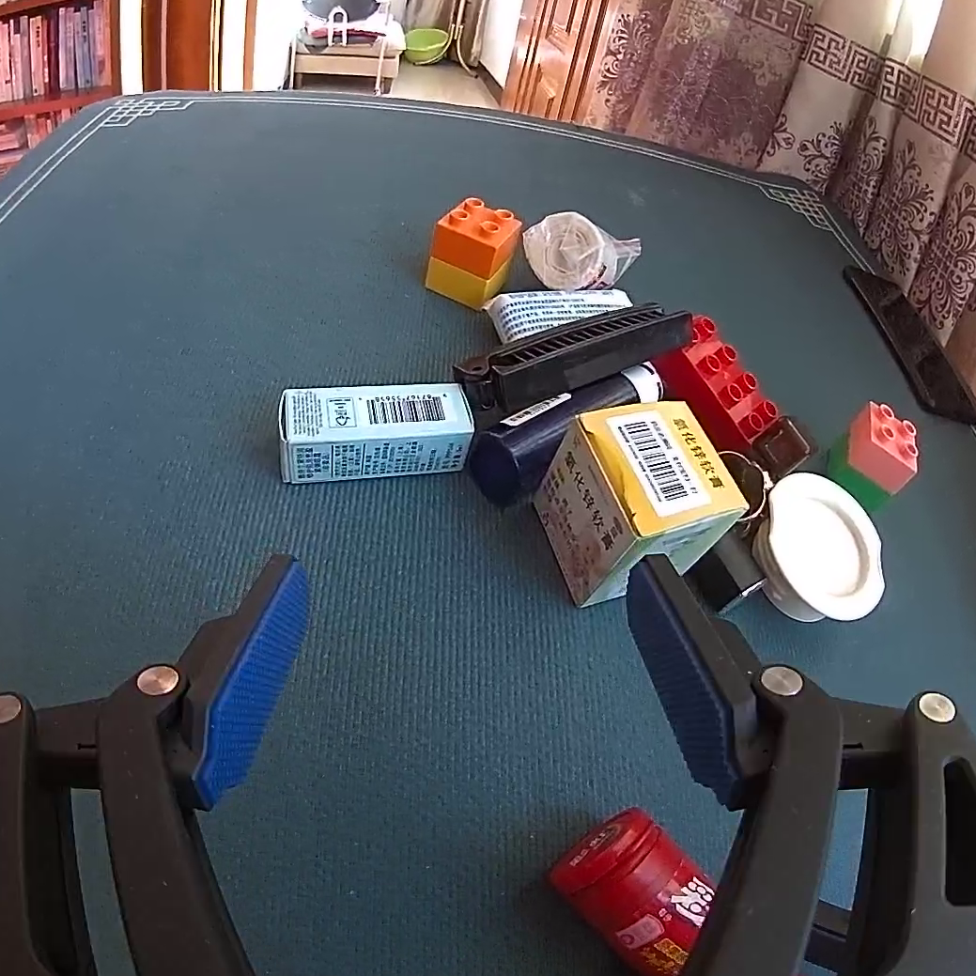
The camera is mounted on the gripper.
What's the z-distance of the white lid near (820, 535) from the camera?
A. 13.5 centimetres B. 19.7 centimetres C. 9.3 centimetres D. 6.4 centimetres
B

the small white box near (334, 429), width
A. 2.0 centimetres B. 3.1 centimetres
B

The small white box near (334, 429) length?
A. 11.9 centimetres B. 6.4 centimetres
B

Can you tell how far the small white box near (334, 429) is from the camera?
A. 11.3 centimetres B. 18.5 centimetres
B

